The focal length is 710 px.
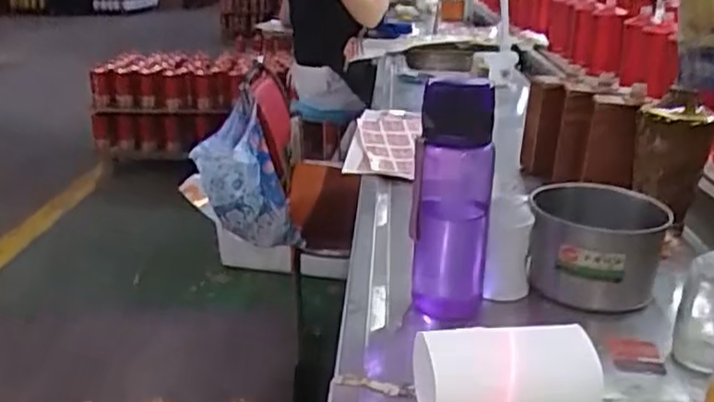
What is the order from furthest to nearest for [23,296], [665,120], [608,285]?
[23,296] → [665,120] → [608,285]

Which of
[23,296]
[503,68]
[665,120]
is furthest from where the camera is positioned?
[23,296]

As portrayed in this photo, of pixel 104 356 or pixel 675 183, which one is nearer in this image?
pixel 675 183

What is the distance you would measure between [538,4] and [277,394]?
163.1 centimetres

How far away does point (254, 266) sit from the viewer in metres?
2.336

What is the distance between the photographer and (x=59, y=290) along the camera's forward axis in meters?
2.006

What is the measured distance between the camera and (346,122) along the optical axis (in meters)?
2.546

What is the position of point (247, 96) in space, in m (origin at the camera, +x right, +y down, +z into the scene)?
(-0.213, -0.204, 1.377)

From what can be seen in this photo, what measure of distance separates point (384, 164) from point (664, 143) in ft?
1.352

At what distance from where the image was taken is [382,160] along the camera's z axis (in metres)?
1.099

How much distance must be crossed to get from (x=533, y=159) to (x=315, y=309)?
3.434ft

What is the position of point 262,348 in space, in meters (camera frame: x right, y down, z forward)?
(-0.232, 0.364, 1.737)

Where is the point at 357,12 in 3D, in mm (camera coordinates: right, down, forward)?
(2, -647, 2423)

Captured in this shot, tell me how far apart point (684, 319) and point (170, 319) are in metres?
1.550

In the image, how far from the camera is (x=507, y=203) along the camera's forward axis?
27.36 inches

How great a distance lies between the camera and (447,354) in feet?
1.739

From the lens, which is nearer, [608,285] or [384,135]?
[608,285]

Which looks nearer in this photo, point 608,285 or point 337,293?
point 608,285

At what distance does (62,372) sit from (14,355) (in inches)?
6.69

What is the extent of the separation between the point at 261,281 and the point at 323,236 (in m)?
0.861

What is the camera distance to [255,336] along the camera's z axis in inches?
70.84

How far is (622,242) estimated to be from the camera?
0.673 m

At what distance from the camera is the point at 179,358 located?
5.917ft
